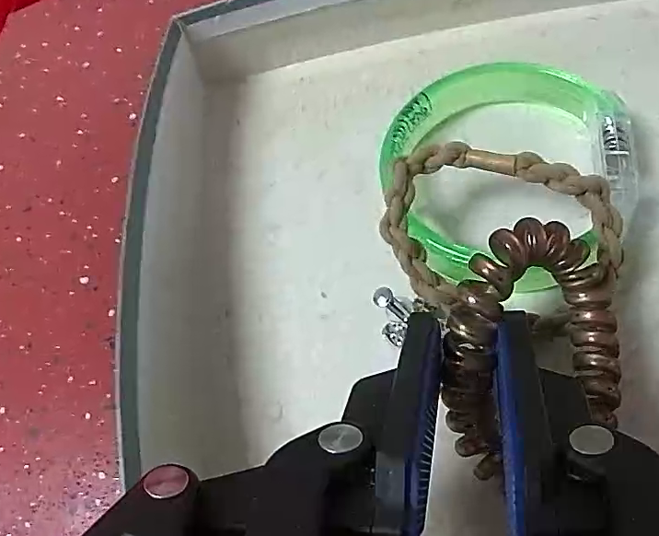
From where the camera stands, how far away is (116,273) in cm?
18.6

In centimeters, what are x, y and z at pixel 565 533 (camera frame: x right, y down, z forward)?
(2.9, 3.7, 6.6)

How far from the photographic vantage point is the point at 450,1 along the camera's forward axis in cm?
18.9

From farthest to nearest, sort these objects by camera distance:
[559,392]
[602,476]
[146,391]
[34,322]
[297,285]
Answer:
[34,322] → [297,285] → [146,391] → [559,392] → [602,476]

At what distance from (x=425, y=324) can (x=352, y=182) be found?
73 mm

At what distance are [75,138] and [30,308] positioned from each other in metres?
0.080

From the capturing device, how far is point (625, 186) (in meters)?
0.135

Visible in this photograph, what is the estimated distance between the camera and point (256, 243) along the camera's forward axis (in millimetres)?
173

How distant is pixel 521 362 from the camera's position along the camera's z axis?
0.098m

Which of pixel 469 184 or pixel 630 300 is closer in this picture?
pixel 630 300

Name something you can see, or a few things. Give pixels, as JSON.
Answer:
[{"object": "brown spiral hair tie", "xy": [530, 250]}, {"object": "green bangle", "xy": [512, 84]}, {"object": "tan braided bracelet", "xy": [512, 167]}]

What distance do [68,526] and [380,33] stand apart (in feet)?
0.657

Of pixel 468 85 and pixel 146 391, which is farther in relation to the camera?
pixel 468 85

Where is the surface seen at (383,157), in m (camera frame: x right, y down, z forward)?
(0.015, -0.031, 0.158)

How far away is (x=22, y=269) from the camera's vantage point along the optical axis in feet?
0.656

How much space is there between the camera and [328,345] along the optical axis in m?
0.151

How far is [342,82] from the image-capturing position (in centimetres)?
19.8

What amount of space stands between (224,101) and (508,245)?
0.436 feet
